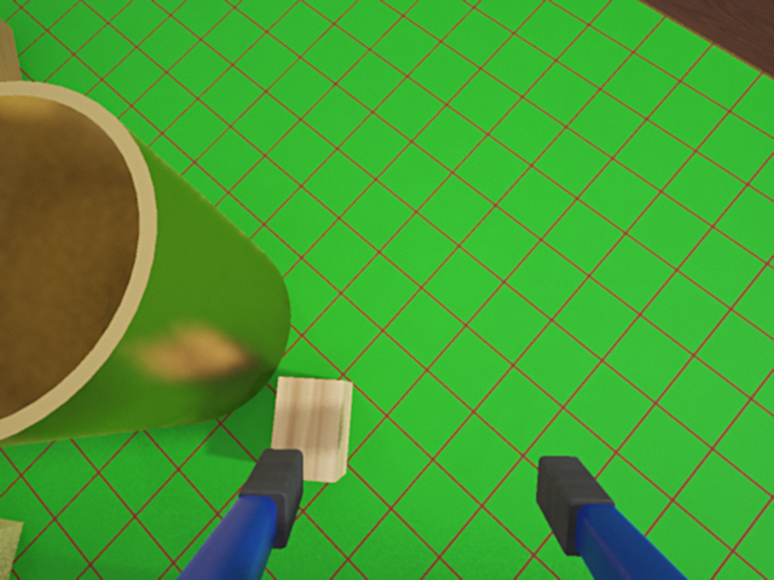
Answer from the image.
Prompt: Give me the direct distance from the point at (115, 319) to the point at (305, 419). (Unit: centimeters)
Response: 9

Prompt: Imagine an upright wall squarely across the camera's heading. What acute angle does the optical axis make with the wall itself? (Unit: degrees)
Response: 14

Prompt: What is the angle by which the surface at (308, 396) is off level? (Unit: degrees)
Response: 0

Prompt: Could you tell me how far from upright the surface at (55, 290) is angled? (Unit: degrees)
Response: 1

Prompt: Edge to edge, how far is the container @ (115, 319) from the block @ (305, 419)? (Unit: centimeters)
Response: 1

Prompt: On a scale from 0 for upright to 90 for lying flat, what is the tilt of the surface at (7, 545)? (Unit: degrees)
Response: 0

